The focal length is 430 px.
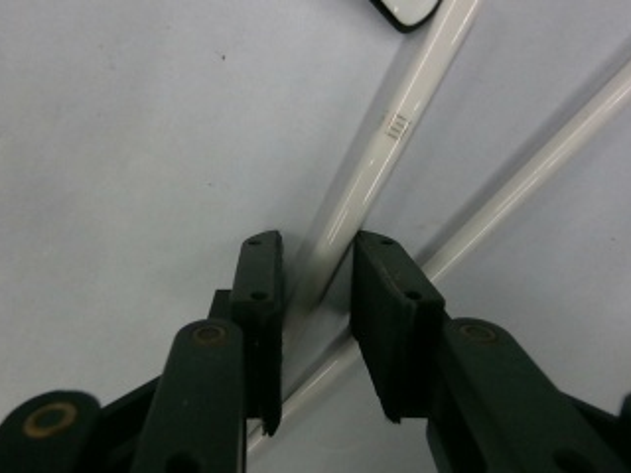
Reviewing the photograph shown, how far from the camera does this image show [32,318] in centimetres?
10.8

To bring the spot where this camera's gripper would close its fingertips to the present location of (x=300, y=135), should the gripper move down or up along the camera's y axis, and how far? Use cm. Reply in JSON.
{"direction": "up", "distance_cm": 3.2}

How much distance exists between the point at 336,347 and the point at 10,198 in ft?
0.304

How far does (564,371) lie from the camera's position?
12.5 centimetres

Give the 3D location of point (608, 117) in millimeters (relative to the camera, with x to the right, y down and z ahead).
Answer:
(71, -29, 109)

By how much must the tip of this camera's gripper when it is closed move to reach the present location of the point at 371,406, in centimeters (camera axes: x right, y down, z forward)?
(1.5, 4.1, 0.9)

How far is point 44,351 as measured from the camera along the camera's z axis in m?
0.111

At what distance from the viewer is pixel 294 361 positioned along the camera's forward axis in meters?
0.118

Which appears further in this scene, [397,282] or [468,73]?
[468,73]

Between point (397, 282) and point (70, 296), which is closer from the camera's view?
point (397, 282)

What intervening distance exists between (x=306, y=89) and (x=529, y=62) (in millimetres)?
53

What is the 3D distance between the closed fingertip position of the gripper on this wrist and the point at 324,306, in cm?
1.1

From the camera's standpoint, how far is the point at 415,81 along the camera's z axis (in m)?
0.103

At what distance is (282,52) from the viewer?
9.9cm

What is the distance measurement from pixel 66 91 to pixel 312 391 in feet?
0.327

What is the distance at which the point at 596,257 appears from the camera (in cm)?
11.8

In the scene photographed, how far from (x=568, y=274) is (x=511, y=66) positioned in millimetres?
56

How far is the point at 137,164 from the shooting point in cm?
10.2

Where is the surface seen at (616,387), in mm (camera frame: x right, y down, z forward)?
(85, 43, 128)

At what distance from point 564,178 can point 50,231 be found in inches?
5.15

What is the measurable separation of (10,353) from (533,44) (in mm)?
155

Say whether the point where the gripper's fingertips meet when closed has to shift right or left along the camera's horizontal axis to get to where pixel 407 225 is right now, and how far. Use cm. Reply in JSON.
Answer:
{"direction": "right", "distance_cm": 2.3}

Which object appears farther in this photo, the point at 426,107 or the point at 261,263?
the point at 426,107

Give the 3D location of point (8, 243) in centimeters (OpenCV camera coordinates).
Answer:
(-7.9, 0.2, 10.3)

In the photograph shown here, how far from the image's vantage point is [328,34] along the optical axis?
99mm
